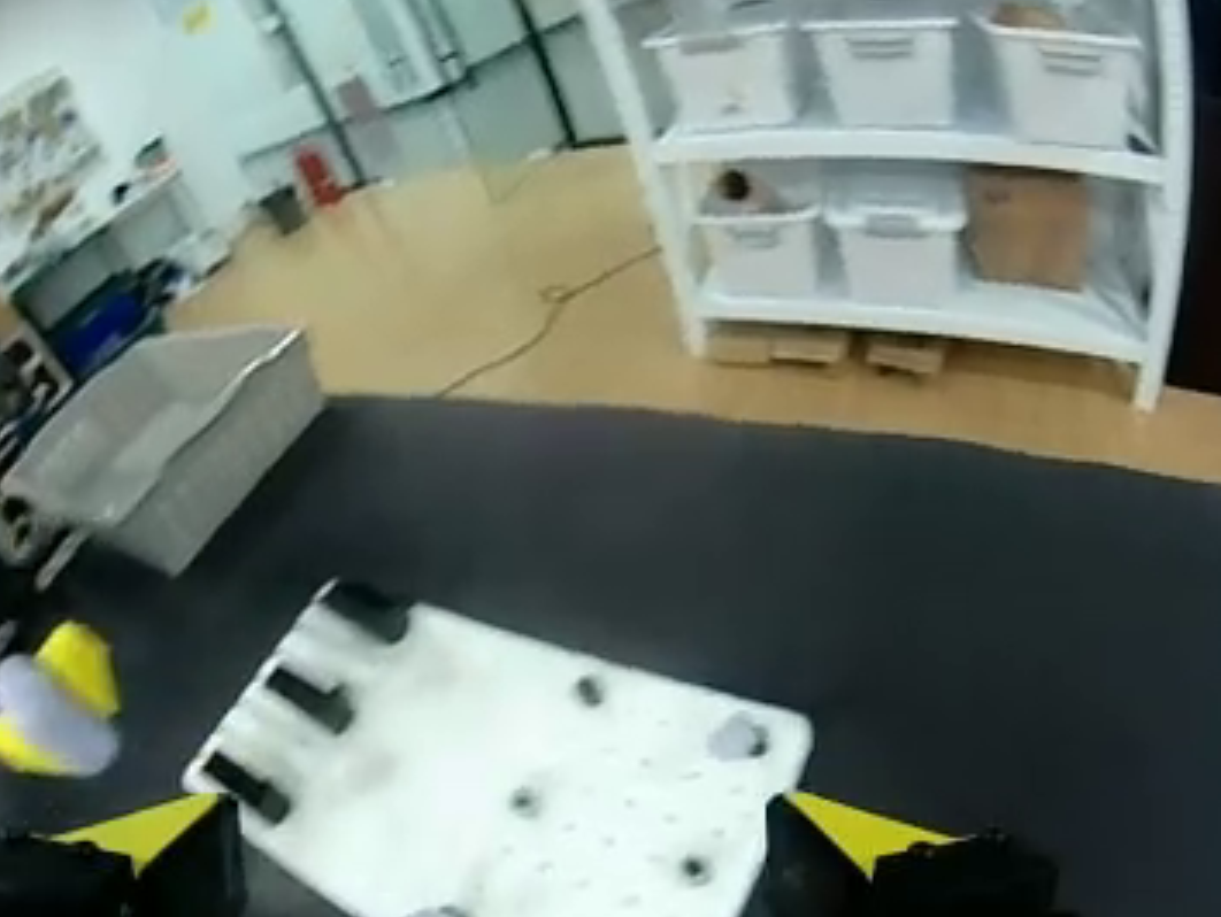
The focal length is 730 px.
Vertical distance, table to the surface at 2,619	154 millimetres
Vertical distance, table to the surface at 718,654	0 millimetres
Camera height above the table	286 millimetres
